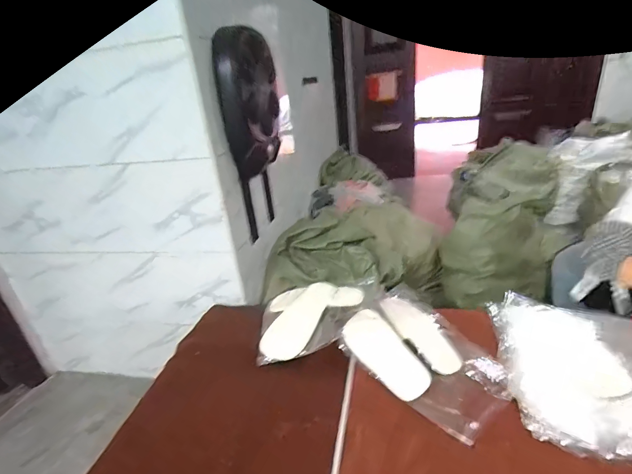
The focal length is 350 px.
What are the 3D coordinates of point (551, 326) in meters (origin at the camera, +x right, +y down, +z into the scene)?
(0.589, 0.225, 0.872)

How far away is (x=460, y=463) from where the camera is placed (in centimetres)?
60.3

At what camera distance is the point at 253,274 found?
1.619 m

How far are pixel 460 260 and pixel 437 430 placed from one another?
4.103 feet

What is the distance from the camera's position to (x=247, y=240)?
1566 mm

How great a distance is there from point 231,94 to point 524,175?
212.7 centimetres

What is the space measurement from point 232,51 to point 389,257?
1.095 m

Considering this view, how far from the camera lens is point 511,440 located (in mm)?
625

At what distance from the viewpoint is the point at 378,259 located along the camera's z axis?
69.34 inches

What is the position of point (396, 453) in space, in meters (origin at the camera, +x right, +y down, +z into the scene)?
(0.145, 0.390, 0.630)

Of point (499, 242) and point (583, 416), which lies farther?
point (499, 242)

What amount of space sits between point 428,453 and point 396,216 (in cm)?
153.9

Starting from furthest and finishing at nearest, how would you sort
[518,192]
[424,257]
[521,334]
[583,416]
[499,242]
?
[518,192] → [424,257] → [499,242] → [521,334] → [583,416]

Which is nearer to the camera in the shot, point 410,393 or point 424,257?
point 410,393

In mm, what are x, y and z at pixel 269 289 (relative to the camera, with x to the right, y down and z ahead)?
(-229, 258, 1721)

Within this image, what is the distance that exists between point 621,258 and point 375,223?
1.168 meters

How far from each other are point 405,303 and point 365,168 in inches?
79.62

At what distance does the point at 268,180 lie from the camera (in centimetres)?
180.3

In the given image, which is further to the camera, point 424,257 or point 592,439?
point 424,257

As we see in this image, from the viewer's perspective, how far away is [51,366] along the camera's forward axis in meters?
2.031

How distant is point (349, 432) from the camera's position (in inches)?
27.09

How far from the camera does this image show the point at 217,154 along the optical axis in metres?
1.328

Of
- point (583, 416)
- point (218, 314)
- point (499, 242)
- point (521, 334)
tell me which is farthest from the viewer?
point (499, 242)
